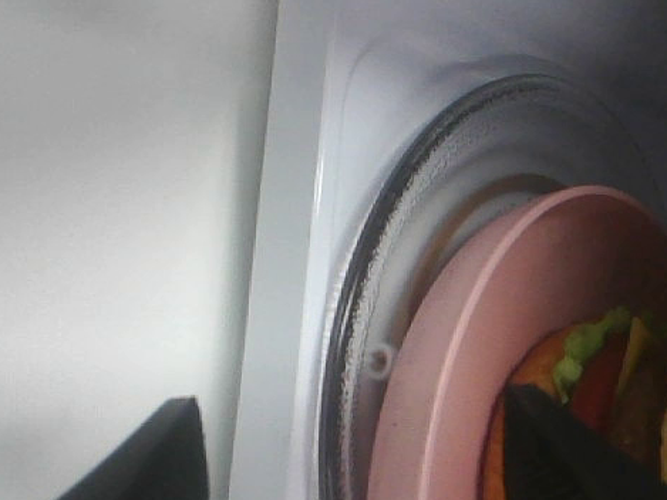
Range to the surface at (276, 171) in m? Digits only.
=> 0.224
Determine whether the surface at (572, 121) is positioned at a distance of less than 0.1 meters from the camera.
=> nope
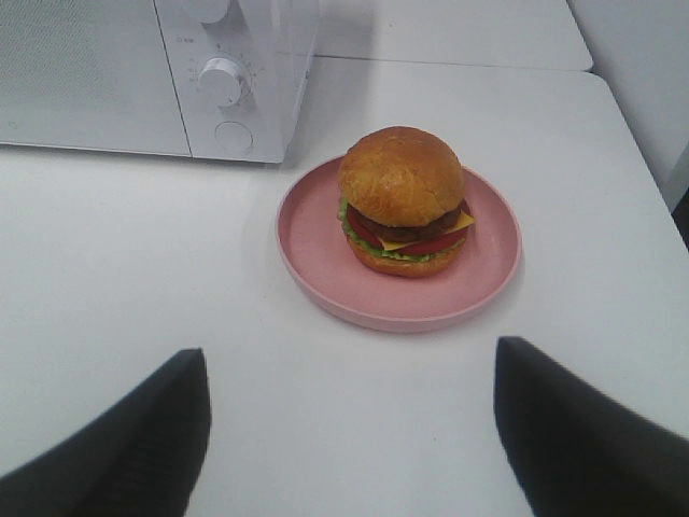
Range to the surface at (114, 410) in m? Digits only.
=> 0.087
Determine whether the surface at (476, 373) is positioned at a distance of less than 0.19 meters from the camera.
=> nope
